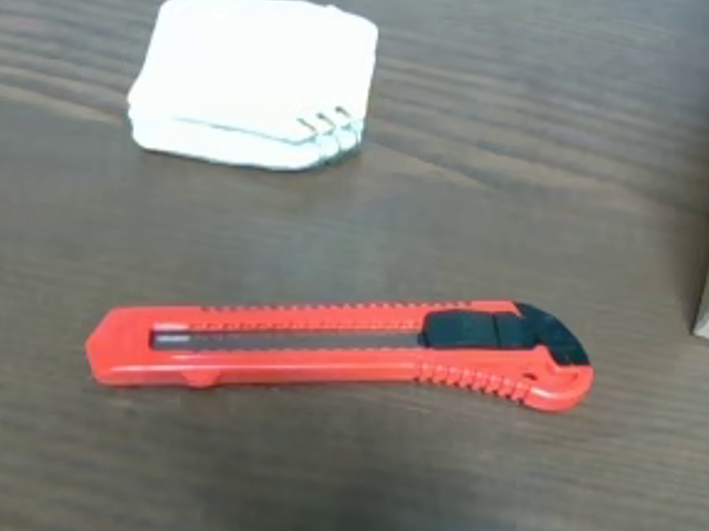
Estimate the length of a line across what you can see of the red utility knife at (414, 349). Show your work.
Actual size ≈ 14.3 cm
Edges: (98, 330), (586, 360)
Size in pixels = sqrt((586 - 98)^2 + (360 - 330)^2) = 489 px
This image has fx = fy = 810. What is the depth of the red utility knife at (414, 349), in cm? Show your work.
Distance = focal length * actual size / size in pixels = 810 * 14.3 / 489 = 23.7 cm
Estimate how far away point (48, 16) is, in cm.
31.7
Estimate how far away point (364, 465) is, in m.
0.225
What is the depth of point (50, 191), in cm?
26.5
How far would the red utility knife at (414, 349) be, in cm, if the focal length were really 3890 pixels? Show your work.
Distance = focal length * actual size / size in pixels = 3890 * 14.3 / 489 = 113.8 cm
